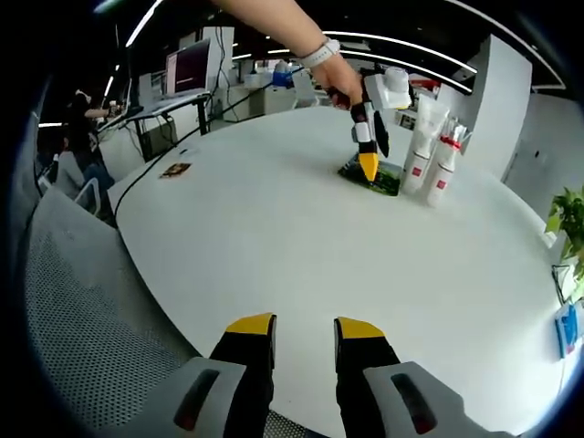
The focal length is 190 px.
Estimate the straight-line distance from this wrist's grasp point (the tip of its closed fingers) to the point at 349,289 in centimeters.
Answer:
5.9

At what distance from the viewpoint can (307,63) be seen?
215 millimetres

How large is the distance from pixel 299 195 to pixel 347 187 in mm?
84

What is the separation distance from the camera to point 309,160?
373mm

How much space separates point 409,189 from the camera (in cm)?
29.8

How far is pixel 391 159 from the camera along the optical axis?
430mm

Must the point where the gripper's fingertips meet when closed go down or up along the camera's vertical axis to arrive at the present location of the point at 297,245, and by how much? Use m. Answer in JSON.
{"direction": "up", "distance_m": 0.037}

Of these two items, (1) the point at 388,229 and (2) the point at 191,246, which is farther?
(1) the point at 388,229

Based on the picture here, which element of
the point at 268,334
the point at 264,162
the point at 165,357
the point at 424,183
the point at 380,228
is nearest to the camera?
the point at 268,334

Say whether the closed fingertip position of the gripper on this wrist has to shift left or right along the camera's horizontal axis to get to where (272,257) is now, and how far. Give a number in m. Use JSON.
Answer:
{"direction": "left", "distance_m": 0.045}

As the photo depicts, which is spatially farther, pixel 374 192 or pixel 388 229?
pixel 374 192

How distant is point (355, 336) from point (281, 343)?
81 mm

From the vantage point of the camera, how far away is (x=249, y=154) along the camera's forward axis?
1.238 ft

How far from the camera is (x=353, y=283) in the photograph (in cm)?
18.2

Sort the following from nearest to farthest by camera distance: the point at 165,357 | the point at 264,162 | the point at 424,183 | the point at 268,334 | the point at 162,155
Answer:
1. the point at 268,334
2. the point at 165,357
3. the point at 424,183
4. the point at 264,162
5. the point at 162,155

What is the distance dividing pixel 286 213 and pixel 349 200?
98 mm

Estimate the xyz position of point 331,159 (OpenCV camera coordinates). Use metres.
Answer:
(0.057, -0.145, 0.383)

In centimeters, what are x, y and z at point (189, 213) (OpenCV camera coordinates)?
(-16.2, -2.0, 23.7)

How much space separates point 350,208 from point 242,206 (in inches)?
5.95

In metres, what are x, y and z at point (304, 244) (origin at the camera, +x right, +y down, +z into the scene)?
(0.000, 0.017, 0.214)

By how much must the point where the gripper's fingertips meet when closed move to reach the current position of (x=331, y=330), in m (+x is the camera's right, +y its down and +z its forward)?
(0.012, 0.032, 0.019)

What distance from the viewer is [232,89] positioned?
8.450 feet

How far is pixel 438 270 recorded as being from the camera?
197mm

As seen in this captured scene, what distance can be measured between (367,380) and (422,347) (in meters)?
0.135

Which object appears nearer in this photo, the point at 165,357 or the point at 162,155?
the point at 165,357

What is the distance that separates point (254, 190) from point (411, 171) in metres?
0.261

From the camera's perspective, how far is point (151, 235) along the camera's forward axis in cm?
20.1
